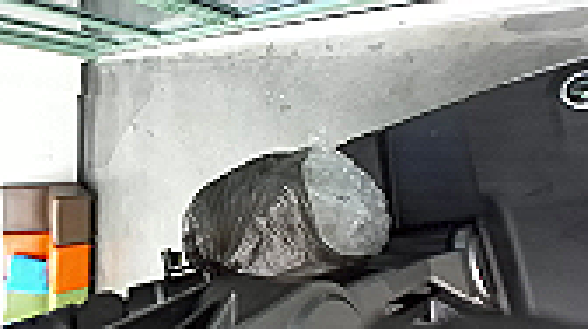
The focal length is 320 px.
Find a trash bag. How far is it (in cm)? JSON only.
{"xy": [257, 232], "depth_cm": 49.4}
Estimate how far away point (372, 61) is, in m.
1.01
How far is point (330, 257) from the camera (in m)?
0.48
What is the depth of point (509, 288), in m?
0.49
